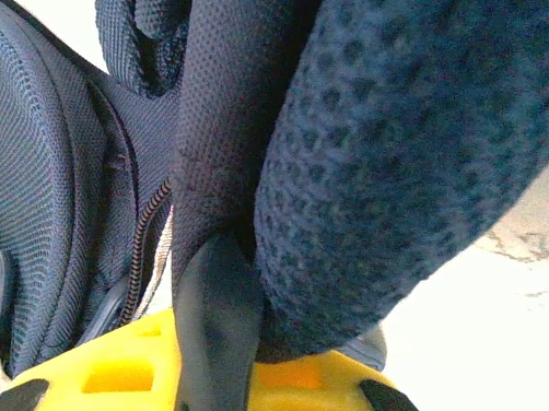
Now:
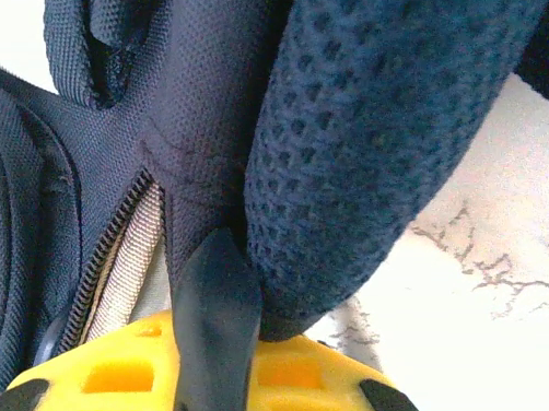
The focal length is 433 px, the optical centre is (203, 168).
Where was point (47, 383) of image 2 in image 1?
on the gripper
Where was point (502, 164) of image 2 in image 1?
out of view
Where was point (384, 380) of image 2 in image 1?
on the gripper
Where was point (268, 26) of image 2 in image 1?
moved
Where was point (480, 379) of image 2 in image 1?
out of view
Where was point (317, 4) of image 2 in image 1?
moved
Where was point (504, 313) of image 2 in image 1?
out of view
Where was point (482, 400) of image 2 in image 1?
out of view
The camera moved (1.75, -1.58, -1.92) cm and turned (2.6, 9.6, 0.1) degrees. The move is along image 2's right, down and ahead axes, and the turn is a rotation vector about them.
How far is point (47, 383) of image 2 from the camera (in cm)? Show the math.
Same point in image 1: it moves with the camera, so can't triangulate
Depth by eye ≈ 6.4 cm
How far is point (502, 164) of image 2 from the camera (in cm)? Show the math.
Same point in image 1: out of view, so can't triangulate
Depth by eye ≈ 8.8 cm
